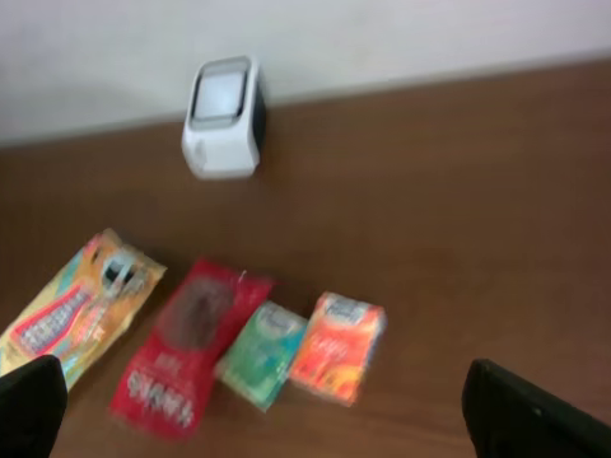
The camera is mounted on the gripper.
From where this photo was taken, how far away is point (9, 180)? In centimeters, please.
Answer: It's roughly 65.5 cm from the lens.
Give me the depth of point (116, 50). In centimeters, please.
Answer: Looks like 55.7 cm.
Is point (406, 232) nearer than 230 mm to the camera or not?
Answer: no
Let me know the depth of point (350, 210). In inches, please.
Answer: Roughly 17.5 in.
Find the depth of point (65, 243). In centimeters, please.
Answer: It's roughly 52.1 cm from the lens.
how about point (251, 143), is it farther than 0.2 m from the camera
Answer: yes
